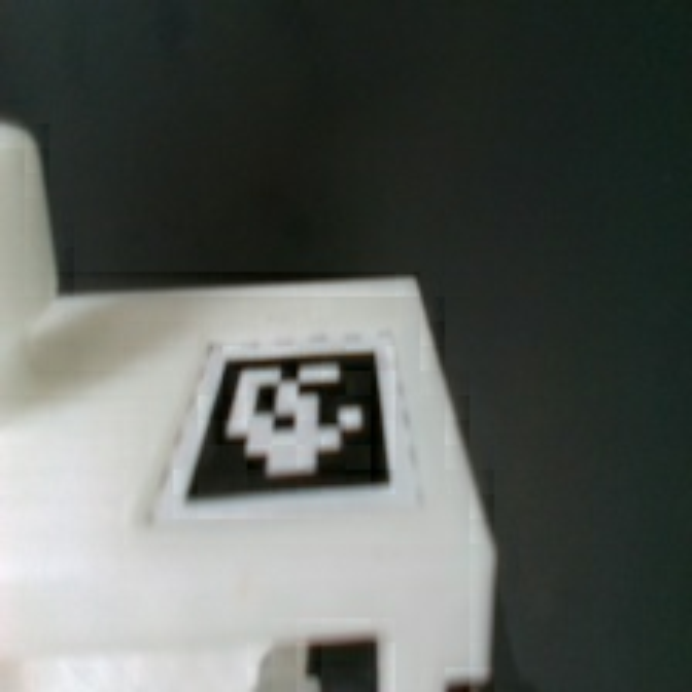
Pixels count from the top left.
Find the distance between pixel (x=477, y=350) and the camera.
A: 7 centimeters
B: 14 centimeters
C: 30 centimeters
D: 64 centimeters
B
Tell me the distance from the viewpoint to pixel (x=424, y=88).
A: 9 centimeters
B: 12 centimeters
B
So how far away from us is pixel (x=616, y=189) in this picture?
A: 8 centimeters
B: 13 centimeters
B
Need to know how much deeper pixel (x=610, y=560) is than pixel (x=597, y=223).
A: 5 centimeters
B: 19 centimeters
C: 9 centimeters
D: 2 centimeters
D
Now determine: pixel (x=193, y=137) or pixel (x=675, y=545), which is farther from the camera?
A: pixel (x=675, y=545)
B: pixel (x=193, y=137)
A
